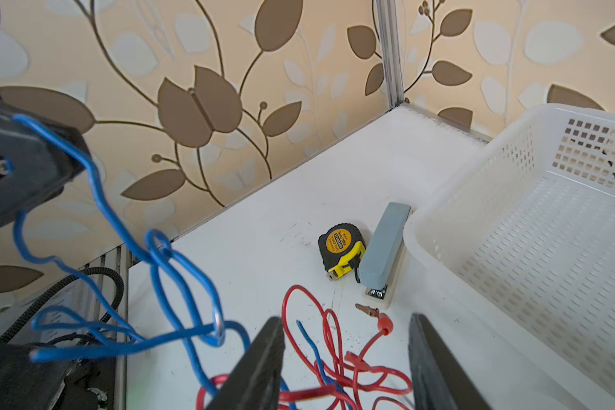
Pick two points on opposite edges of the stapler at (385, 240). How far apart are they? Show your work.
Physical span ≈ 14.4 cm
Edge pixels: (369, 304), (396, 203)
Span in pixels = √((396 − 369)² + (304 − 203)²) = 105 px
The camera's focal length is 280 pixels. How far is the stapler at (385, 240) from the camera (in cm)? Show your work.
Distance = focal length × physical span / span in pixels = 280 × 14.4 / 105 = 38.4 cm
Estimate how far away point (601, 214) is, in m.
0.399
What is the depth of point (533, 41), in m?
0.453
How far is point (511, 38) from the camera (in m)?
0.479
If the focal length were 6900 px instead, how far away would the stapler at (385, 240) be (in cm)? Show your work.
Distance = focal length × physical span / span in pixels = 6900 × 14.4 / 105 = 946.3 cm
